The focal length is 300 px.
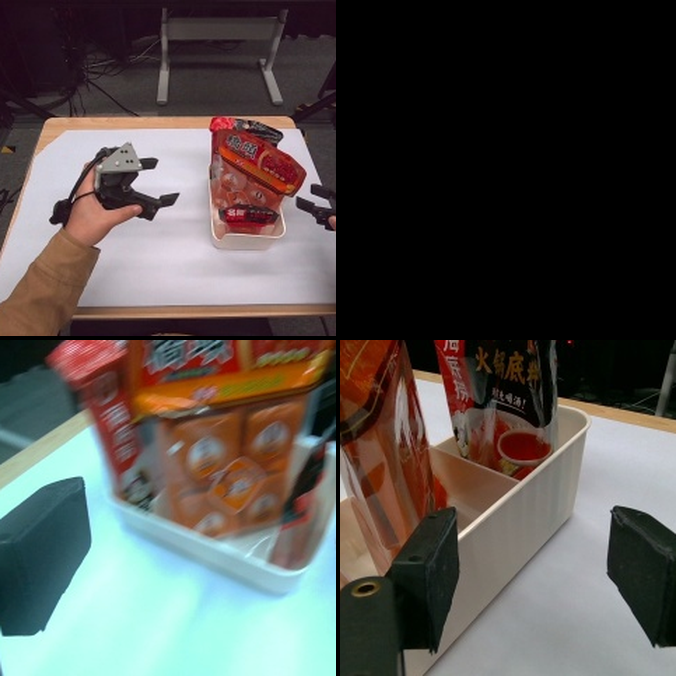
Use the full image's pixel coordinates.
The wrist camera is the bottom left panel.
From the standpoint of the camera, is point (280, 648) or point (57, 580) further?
point (280, 648)

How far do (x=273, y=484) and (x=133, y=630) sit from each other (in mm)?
200

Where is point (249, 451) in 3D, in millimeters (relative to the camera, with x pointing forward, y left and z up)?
(281, -77, 53)

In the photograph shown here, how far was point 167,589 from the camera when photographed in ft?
1.014

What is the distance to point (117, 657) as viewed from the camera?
0.877 feet

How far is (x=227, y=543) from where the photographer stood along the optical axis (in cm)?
33.8

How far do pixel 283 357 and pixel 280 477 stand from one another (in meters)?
0.118

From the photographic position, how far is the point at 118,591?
0.312 m

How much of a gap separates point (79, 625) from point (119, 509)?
0.121 metres

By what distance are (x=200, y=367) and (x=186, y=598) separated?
210 millimetres

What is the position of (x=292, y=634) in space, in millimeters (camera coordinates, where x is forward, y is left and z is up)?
(265, -112, -115)

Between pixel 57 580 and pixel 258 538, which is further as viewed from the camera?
pixel 258 538

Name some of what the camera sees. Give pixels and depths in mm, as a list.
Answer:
- orange packet [227,459]: 278 mm
- bin [227,556]: 281 mm

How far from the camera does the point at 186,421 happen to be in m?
0.248

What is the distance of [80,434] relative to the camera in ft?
1.719

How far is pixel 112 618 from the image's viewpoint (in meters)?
0.293

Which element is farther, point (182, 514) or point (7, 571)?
point (182, 514)

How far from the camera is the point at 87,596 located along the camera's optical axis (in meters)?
0.310
